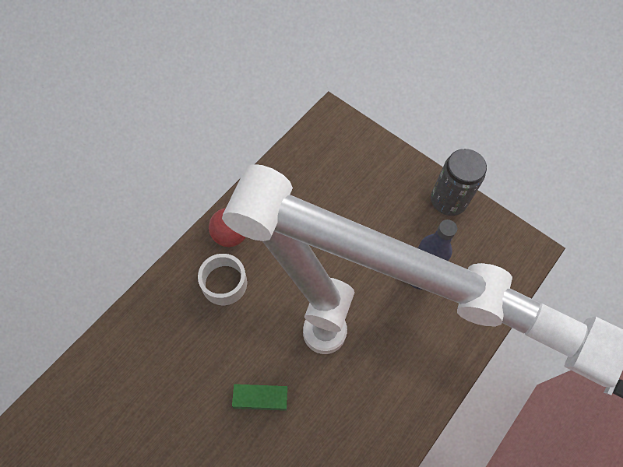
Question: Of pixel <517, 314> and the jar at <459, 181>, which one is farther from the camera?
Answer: jar at <459, 181>

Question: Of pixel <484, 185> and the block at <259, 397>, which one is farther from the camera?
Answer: pixel <484, 185>

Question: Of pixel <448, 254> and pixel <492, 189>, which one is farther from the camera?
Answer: pixel <492, 189>

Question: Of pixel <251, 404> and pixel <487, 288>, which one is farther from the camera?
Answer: pixel <251, 404>

